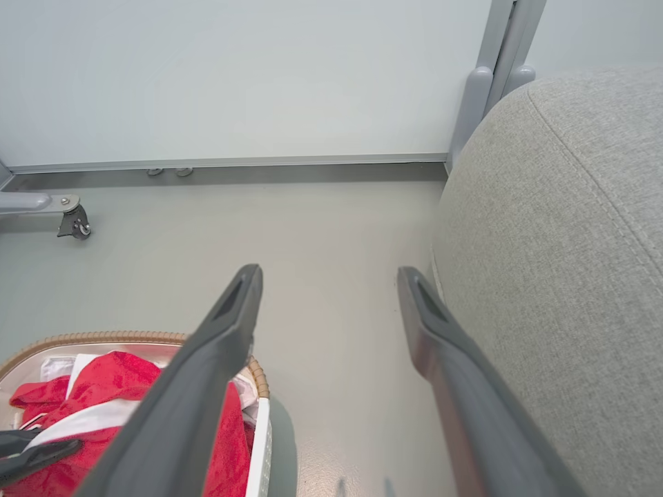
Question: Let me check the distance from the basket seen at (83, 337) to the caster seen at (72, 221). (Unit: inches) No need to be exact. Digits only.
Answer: 15

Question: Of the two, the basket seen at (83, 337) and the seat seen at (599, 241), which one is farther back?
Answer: basket

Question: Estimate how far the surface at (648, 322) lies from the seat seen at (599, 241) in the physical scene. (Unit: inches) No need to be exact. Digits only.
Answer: 2

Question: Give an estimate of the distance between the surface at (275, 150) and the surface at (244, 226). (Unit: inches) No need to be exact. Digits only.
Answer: 6

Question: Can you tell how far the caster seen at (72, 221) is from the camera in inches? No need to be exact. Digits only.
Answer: 24

